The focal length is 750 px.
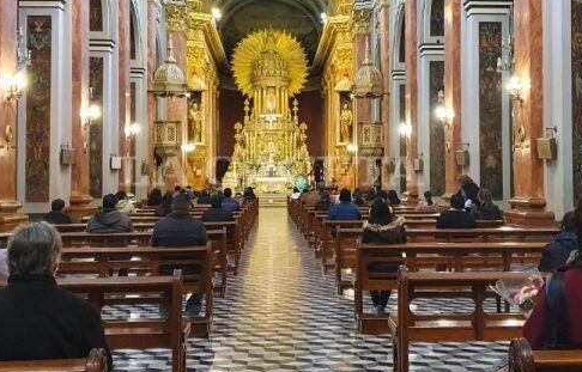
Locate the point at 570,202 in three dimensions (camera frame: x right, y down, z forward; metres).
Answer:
(3.41, 0.20, 9.28)

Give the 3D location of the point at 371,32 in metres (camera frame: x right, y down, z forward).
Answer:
(2.77, -5.25, 25.77)

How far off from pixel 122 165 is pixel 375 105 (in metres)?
9.93

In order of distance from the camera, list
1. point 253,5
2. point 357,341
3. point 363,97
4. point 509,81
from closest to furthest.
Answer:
point 357,341
point 509,81
point 363,97
point 253,5

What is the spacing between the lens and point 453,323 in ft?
15.8

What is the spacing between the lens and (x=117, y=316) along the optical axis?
24.1ft

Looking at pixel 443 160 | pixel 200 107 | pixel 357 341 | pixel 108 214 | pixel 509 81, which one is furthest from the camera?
pixel 200 107

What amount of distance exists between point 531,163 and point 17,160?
7.68m

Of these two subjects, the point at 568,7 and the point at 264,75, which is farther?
the point at 264,75

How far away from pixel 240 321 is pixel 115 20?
33.7 feet

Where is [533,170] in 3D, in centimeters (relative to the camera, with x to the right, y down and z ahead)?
(312, -20, 978)

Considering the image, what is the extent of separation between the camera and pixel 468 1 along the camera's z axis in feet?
42.9

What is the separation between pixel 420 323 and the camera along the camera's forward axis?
4.87m

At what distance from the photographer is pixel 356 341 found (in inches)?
248

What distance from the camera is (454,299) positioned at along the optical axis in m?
8.17

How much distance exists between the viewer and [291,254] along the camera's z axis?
13452mm

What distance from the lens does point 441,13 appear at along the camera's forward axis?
16.4 metres

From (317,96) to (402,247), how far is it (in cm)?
3928

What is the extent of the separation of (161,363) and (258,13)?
137 ft

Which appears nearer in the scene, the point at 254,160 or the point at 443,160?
the point at 443,160

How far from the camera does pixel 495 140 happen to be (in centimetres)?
1305

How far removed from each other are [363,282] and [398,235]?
0.79 m

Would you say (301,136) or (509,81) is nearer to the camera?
(509,81)
